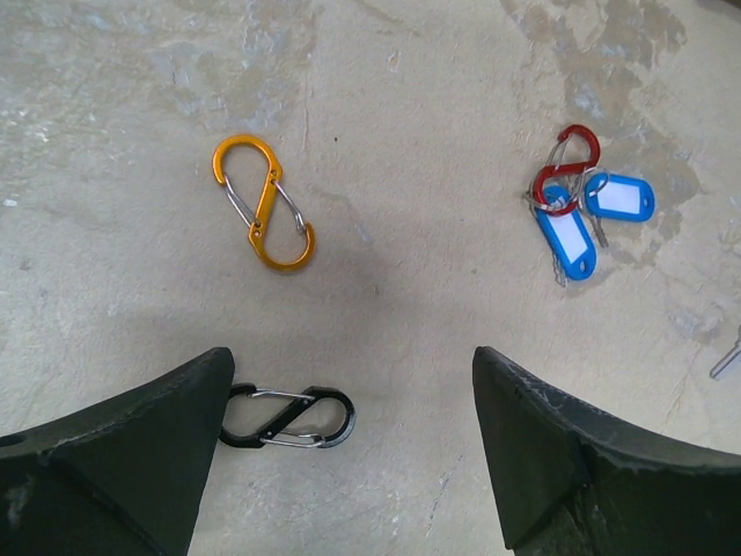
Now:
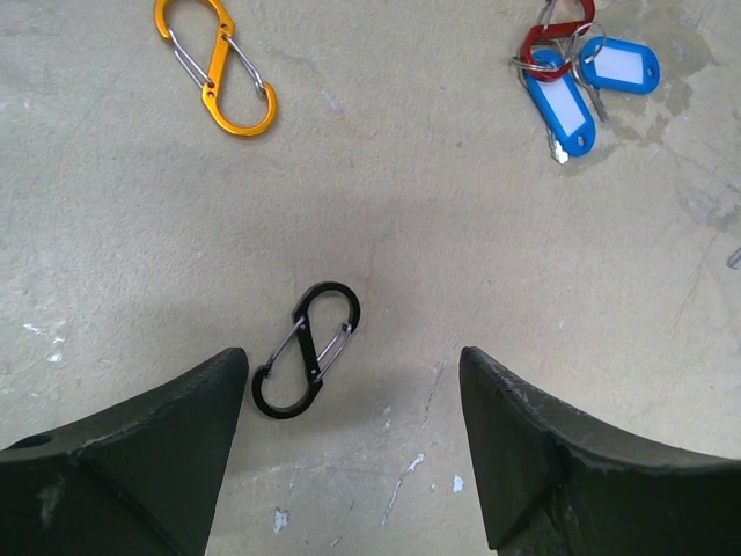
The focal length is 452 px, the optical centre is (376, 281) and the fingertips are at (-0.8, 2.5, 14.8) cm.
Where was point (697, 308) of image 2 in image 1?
[681, 417]
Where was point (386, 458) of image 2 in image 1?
out of view
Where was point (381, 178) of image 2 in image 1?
[403, 304]
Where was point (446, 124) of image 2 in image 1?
[463, 253]
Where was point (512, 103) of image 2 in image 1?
[523, 232]
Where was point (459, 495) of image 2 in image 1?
out of view
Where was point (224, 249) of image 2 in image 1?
[257, 372]
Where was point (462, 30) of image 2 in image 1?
[482, 167]
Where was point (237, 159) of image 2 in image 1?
[275, 288]
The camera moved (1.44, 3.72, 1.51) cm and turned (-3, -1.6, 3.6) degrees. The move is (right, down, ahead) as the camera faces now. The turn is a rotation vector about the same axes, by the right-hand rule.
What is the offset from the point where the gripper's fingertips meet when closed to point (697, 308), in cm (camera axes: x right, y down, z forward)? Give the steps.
Same point in image 1: (681, 417)
Lens distortion: small
With the camera's turn undone = (681, 417) rotated by (3, 1.6, -3.6) degrees = (703, 374)
Shift in y = 374 − 308 = 66 px
Pixels from centre = 374 − 281 = 93 px
Depth = (focal length × move down − pixels from centre × move ahead) / shift = (452 × 3.72 − 93 × 1.51) / 66 = (1681.44 − 140.43) / 66 = 1541.01 / 66 = 23.3 cm
Right of the camera ≈ 16.8 cm
Down from the camera ≈ 1.4 cm
Offset = (right, down, depth) − fingertips = (16.8, 1.4, 23.3) − (-0.8, 2.5, 14.8) = (17.6, -1.1, 8.5) cm
Would closing now pinch that exact spot? no
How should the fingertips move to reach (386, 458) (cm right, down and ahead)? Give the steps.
Same point in image 1: out of view, so can't triangulate
Depth by eye ≈ 17.1 cm
Right of the camera = (x − centre x) × depth / focal length = (386 − 376) × 17.1 / 452 = 0.4 cm
Down from the camera = (y − centre y) × depth / focal length = (458 − 281) × 17.1 / 452 = 6.7 cm
Offset = (right, down, depth) − fingertips = (0.4, 6.7, 17.1) − (-0.8, 2.5, 14.8) = (1.2, 4.2, 2.3) cm
Would closing now pinch that exact spot? no
